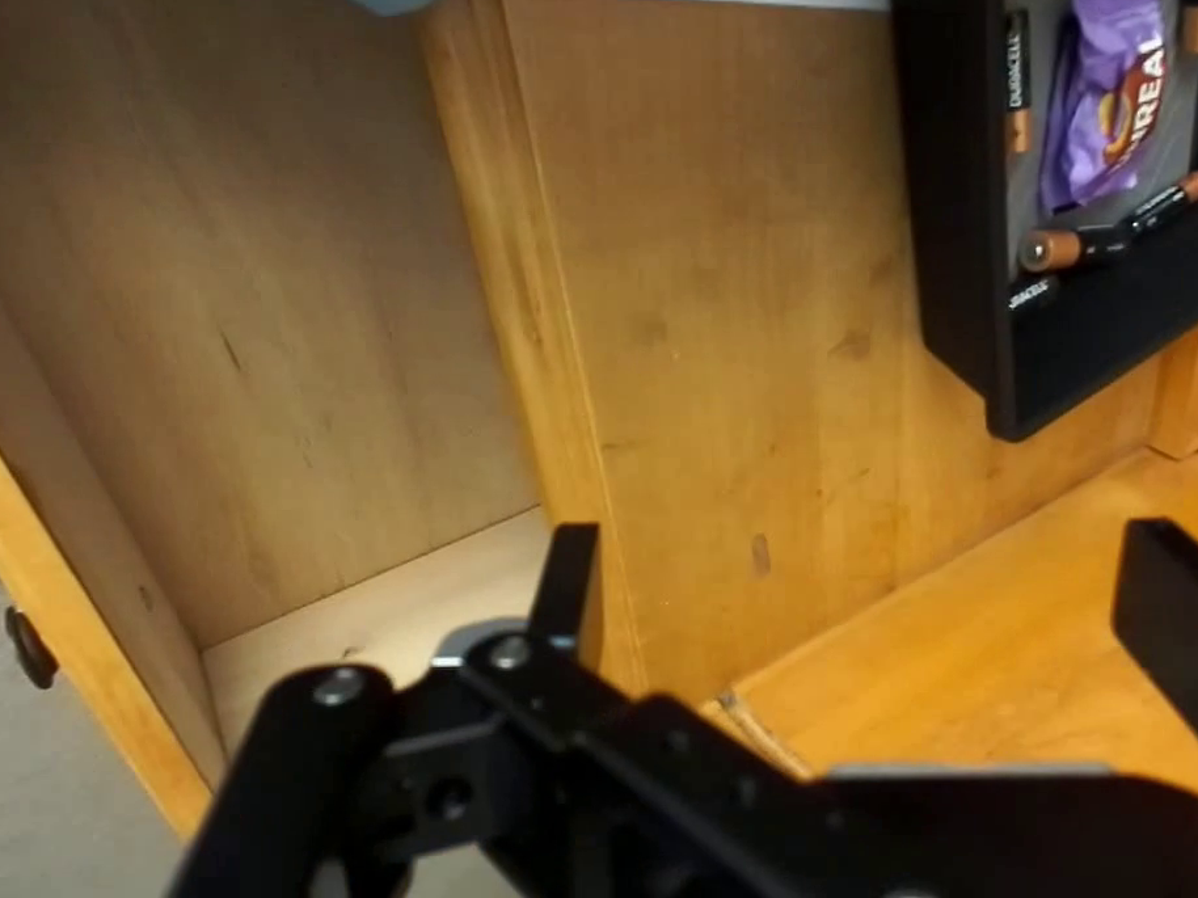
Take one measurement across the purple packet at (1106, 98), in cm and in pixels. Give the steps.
Actual size ≈ 3.6 cm
Edge pixels: (1052, 90), (1158, 107)
Apparent size = sqrt((1158 - 1052)^2 + (107 - 90)^2) = 107 px
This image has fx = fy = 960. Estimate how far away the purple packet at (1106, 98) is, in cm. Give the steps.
Distance = focal length * actual size / apparent size = 960 * 3.6 / 107 = 32.3 cm
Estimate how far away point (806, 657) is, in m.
0.382
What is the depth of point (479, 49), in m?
0.218
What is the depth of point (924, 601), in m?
0.399
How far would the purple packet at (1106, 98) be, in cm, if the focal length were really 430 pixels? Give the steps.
Distance = focal length * actual size / apparent size = 430 * 3.6 / 107 = 14.5 cm
